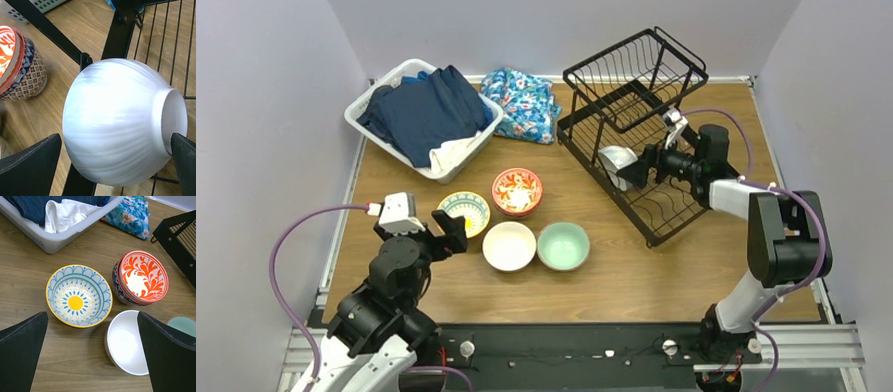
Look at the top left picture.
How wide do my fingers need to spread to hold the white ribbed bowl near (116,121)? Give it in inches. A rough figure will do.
4

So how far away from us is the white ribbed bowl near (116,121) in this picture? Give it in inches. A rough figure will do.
5

